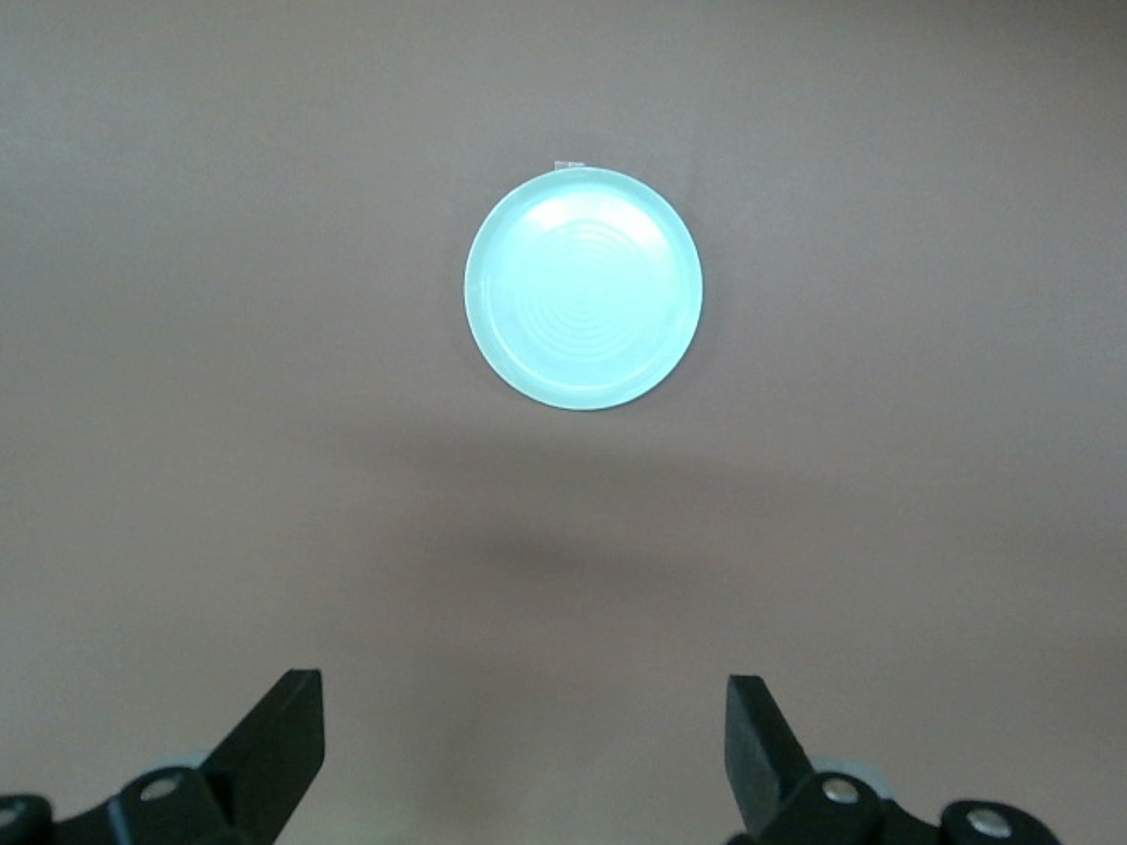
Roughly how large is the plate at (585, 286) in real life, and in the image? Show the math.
Physical size ≈ 18.6 cm
Opposite edges: (583, 168), (583, 409)
Size in pixels = 409 − 168 = 241 px
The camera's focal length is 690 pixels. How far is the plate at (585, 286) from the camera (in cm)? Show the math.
Depth = focal length × physical size ÷ size in pixels = 690 × 18.6 ÷ 241 = 53.3 cm
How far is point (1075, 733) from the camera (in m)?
0.580
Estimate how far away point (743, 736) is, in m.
0.134
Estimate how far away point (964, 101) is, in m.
0.501
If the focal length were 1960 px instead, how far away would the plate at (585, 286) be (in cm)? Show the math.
Depth = focal length × physical size ÷ size in pixels = 1960 × 18.6 ÷ 241 = 151.3 cm
